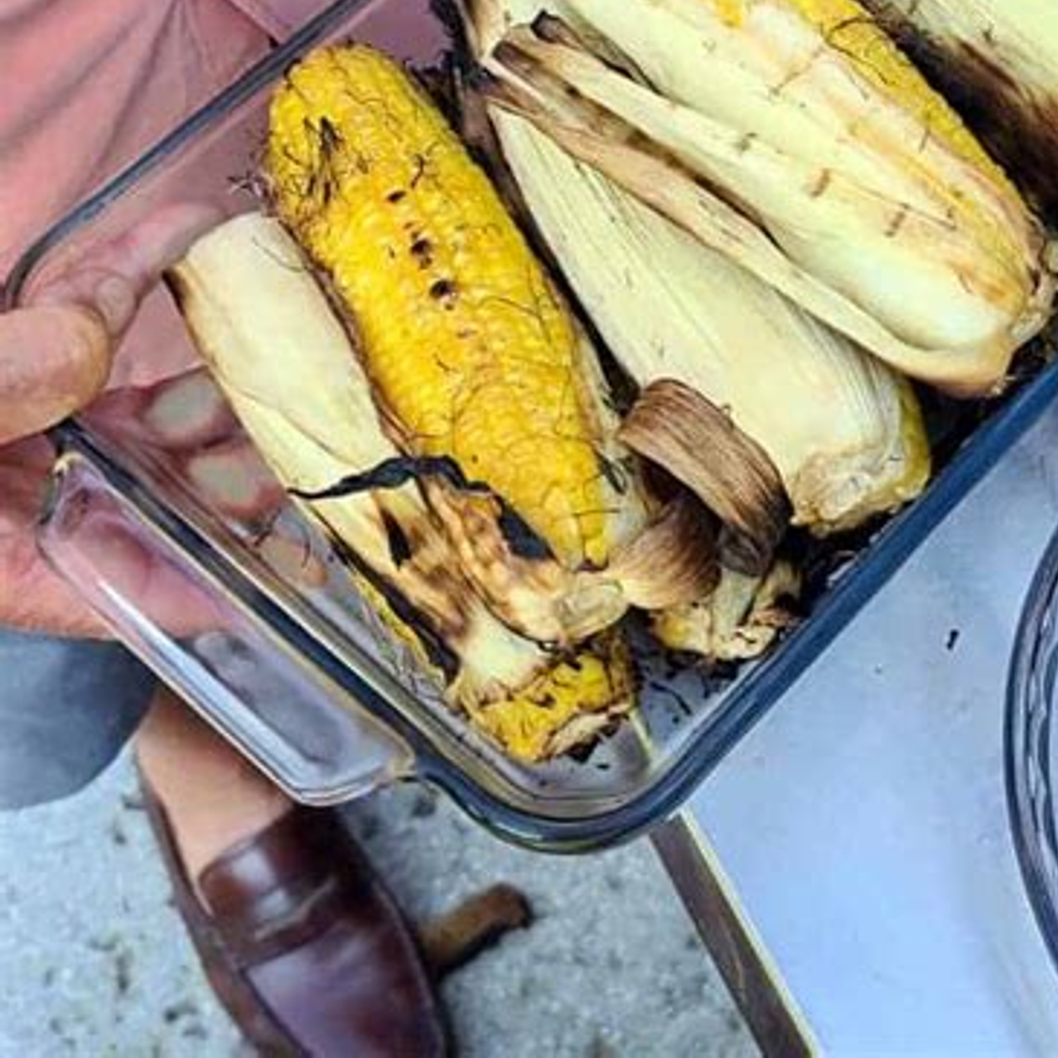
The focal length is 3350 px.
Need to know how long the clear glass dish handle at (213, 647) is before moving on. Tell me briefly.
My estimate is 12.5 centimeters.

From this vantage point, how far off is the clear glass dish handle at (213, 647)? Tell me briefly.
It's roughly 96.3 centimeters from the lens.

